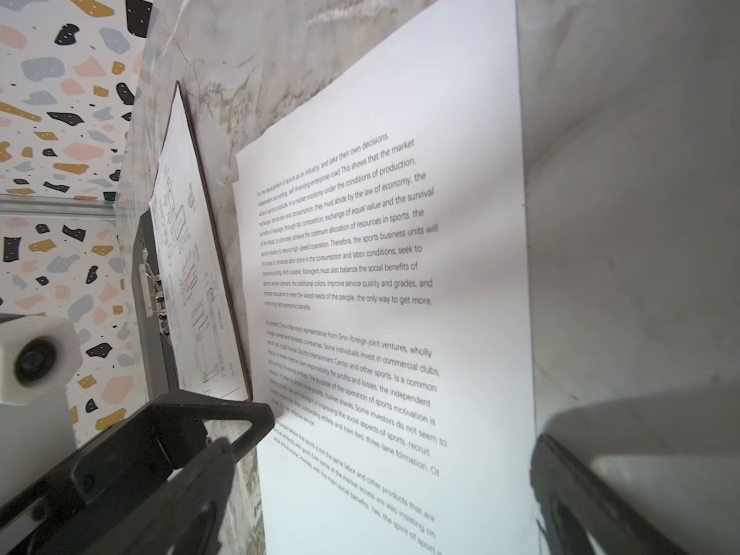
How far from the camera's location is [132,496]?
0.187 meters

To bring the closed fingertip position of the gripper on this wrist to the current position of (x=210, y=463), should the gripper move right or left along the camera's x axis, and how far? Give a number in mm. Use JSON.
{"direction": "left", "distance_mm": 45}

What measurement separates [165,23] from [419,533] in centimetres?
50.3

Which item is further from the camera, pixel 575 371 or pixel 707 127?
pixel 575 371

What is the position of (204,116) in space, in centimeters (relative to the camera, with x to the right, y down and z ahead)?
(-14.9, -13.7, 28.6)

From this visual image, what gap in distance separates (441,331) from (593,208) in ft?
0.201

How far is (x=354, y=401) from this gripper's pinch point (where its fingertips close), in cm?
6.6

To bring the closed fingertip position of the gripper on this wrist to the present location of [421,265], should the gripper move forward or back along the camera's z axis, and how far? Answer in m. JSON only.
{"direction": "forward", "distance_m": 0.027}

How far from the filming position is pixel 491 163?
0.323 ft

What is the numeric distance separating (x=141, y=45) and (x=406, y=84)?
564 millimetres

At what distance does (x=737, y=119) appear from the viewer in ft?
0.197

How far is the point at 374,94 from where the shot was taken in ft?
0.438

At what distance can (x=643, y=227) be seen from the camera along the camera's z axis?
0.237 feet

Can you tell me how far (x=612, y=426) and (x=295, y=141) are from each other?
184mm

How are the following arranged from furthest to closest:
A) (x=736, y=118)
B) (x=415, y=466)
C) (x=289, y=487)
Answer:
(x=289, y=487), (x=415, y=466), (x=736, y=118)

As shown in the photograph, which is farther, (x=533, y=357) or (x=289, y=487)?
(x=289, y=487)

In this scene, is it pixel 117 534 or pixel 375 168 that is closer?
pixel 117 534

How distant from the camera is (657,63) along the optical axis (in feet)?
0.224

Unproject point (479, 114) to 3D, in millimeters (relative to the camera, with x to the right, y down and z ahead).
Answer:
(36, -50, 100)

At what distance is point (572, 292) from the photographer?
0.277ft

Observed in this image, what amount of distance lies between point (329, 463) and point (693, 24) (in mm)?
211

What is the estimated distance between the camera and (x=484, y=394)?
10.6 cm

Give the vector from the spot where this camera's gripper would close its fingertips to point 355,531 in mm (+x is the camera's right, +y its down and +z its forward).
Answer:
(-11, 76, 71)

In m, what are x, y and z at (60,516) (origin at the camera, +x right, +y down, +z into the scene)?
(-0.152, 0.110, 0.161)

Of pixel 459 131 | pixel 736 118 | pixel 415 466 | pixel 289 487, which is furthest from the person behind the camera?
pixel 289 487

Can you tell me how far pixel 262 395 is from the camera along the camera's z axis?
23.9 centimetres

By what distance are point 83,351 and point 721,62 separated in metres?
1.001
